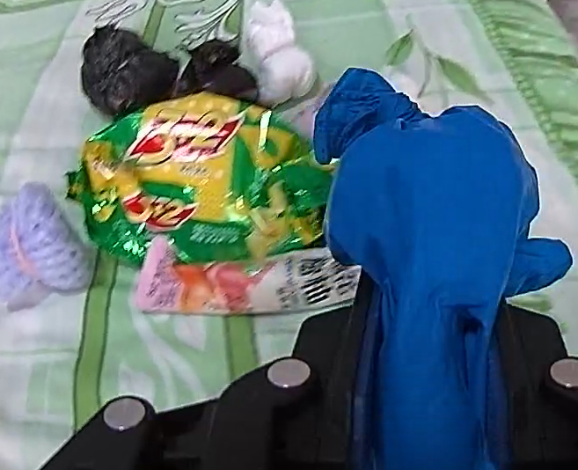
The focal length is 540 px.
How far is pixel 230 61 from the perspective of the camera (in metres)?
0.375

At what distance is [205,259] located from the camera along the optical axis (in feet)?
0.991

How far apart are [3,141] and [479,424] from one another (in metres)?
0.425

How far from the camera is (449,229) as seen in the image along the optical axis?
0.322ft

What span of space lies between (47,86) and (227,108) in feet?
0.746

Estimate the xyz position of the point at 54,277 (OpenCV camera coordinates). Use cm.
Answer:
(-13.8, 3.0, 29.6)

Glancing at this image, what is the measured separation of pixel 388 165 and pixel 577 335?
19.1 cm

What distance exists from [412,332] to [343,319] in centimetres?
1.4

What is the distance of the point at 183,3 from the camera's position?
0.511 m

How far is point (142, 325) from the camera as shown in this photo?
0.955 feet

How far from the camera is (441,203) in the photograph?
101 millimetres

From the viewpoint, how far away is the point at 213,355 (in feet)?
0.893

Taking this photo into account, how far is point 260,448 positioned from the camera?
0.073 metres

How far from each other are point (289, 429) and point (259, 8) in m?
0.373

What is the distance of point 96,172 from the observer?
29.9 centimetres

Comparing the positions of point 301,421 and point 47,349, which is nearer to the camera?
point 301,421

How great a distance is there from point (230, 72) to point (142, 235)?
0.452 feet

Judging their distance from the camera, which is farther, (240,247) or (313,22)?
(313,22)

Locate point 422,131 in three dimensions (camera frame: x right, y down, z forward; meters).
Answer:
(0.028, -0.022, 0.111)

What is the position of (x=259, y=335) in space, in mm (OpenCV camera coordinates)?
(-16, 51, 275)

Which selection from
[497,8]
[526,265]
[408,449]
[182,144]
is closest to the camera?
[408,449]

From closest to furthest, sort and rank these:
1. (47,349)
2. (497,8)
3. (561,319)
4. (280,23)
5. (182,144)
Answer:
(561,319) → (47,349) → (182,144) → (280,23) → (497,8)

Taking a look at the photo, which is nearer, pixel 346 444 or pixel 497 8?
pixel 346 444
